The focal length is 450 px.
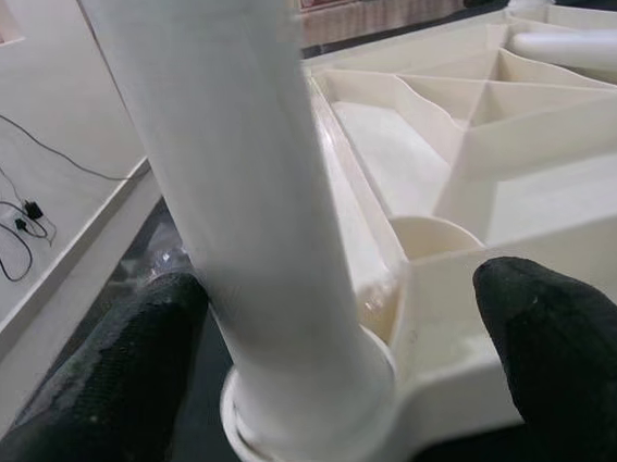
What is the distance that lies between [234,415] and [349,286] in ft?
0.162

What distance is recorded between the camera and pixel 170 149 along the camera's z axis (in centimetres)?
7.8

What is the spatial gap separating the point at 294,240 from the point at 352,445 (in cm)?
5.6

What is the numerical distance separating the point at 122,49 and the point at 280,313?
5.6 cm

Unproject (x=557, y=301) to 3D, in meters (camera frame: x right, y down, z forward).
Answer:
(0.041, 0.012, 0.072)

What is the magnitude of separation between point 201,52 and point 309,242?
0.039 meters

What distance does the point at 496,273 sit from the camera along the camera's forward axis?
92 mm

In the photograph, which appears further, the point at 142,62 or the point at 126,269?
the point at 126,269

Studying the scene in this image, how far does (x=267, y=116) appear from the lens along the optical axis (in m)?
0.076

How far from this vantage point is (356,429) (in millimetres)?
109

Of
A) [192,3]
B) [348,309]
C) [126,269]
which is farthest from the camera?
[126,269]

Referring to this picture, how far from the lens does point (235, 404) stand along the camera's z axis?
118mm

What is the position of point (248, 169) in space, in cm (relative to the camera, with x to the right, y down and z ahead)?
(-1.0, -1.1, 7.8)

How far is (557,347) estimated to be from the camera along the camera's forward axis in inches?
2.72

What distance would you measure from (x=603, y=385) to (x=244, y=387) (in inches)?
3.00

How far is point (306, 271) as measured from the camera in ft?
0.295

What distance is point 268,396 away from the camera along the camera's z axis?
10.5cm

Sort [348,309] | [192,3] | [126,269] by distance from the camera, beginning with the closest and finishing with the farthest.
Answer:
[192,3], [348,309], [126,269]

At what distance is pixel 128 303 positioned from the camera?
80 mm

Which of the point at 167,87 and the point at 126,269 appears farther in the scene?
the point at 126,269

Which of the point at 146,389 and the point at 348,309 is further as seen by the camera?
the point at 348,309

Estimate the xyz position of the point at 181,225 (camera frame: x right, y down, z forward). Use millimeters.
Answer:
(-25, -1, 90)
